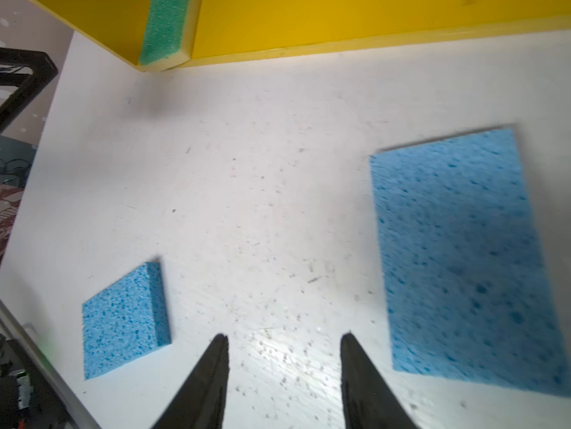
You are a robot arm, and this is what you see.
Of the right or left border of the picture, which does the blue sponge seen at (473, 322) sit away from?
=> left
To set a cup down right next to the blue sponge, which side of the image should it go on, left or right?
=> right
